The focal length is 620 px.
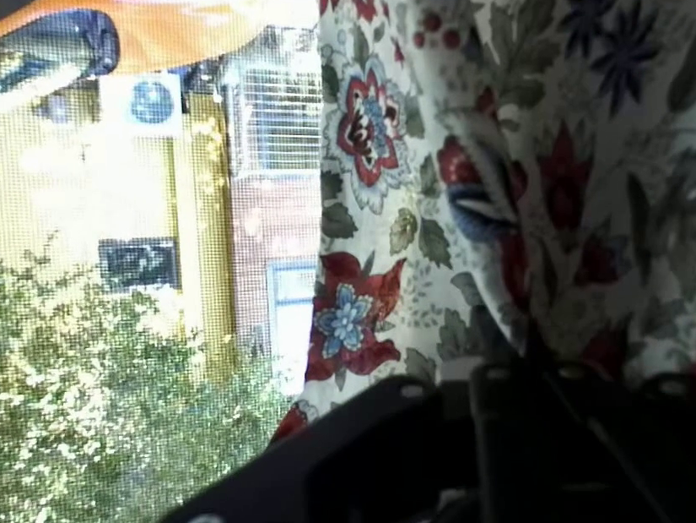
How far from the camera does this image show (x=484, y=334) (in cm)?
15.5

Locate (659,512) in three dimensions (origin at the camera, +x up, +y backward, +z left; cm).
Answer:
(-3.4, -8.0, -4.2)

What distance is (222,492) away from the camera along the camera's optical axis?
0.305 ft

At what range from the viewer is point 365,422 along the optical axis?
108 millimetres

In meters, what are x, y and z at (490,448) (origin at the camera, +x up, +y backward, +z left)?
(-0.029, -0.094, -0.022)

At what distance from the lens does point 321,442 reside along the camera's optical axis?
0.103m

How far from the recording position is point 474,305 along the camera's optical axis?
0.160 meters

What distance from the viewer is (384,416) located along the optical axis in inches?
4.33

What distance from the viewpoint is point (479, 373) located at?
12.7cm

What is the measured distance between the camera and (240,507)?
9.0 centimetres

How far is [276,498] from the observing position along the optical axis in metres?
0.091
